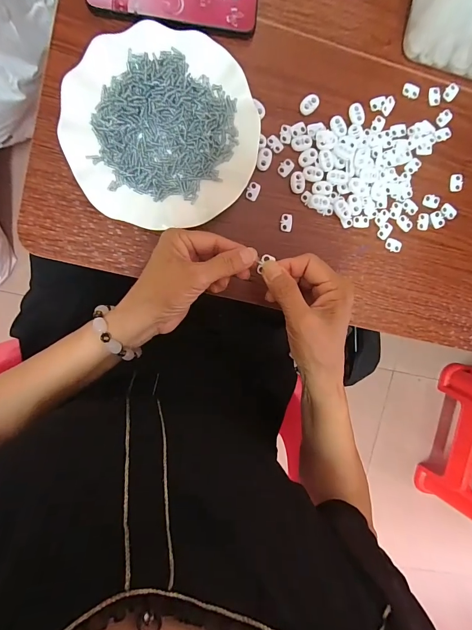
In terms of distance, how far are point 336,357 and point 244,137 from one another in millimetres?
236

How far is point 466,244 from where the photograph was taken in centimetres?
38.9

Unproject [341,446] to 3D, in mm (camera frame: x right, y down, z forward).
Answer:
(107, 133, 336)

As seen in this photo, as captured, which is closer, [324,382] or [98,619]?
[98,619]

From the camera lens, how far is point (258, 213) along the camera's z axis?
359mm

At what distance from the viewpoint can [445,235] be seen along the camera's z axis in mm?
385

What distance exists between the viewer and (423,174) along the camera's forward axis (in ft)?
1.23

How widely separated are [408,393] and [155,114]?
37.65 inches

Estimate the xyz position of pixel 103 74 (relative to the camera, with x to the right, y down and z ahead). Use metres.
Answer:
(-0.128, -0.231, 0.319)

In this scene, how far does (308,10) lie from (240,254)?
0.29 m

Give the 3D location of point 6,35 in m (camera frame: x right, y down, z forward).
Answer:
(-0.359, -0.436, 0.517)

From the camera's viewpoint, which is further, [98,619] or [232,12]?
[232,12]

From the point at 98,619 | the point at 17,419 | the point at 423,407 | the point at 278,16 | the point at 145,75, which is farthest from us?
the point at 423,407

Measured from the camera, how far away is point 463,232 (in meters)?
0.39

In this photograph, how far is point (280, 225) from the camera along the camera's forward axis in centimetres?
36.3

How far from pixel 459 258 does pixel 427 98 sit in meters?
0.18

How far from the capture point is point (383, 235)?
0.38 m

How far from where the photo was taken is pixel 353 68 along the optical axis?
358mm

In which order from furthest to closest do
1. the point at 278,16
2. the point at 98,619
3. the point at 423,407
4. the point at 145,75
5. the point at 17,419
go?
the point at 423,407, the point at 278,16, the point at 145,75, the point at 17,419, the point at 98,619

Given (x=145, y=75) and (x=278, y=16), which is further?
(x=278, y=16)

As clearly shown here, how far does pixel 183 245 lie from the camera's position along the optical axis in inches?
11.50

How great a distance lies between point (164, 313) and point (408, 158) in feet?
1.05

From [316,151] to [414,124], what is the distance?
0.12m
